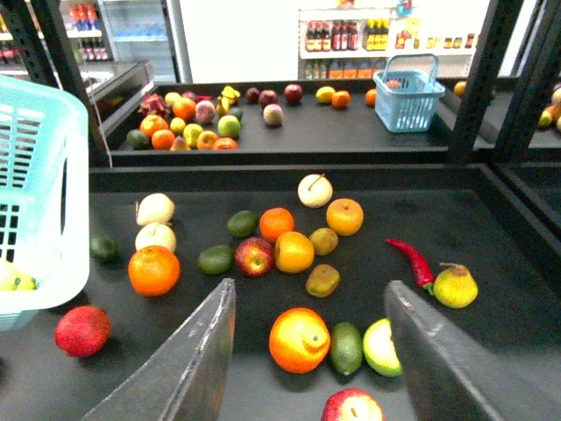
1. i need the depth for the surface at (441, 335)
Measure in inches.
The photo places the surface at (441, 335) at a depth of 3 inches.
2. How far away from the viewer does the black shelf at (491, 264) sit (inches)?
Along the camera's viewing axis, the black shelf at (491, 264) is 29 inches out.
3. What is the distance between the surface at (504, 381) and the black shelf at (491, 264), measured point to point (inches)?
The distance of the surface at (504, 381) from the black shelf at (491, 264) is about 31 inches.
4. Is the surface at (214, 120) less than 100 inches away from where the picture was taken? (Y/N)
Y.
5. If I'm looking through this camera, how far away is the surface at (396, 349) (inches)?
The z-distance from the camera to the surface at (396, 349) is 4 inches.
6. Please tell me the depth of the surface at (283, 378) as seen from the camera. Measure in inches.
The z-distance from the camera to the surface at (283, 378) is 22 inches.
7. Camera-to-surface at (23, 146) range (inches)?
Judging by eye, the surface at (23, 146) is 19 inches from the camera.
8. Judging by depth only, is the surface at (504, 381) nearer to the viewer than the surface at (50, 161)? (Y/N)
Y.
